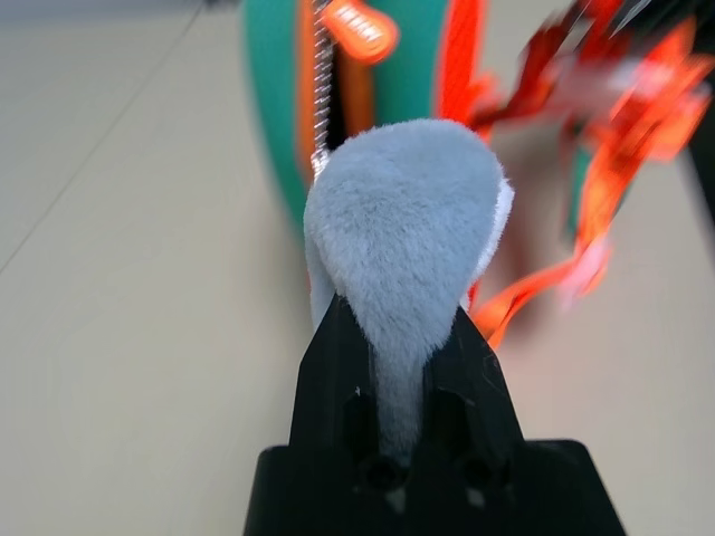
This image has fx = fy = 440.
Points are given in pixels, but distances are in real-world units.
Q1. distance from point (341, 171) to point (426, 426)?
A1. My estimate is 6.3 cm.

Q2. How far is point (108, 453) from point (498, 306)?
A2. Close to 25.8 cm.

Q3. Give the pixel coordinates of the zipper. Answer "None" if you can't see it.
A3. (323, 101)

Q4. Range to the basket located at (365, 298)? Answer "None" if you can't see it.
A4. None

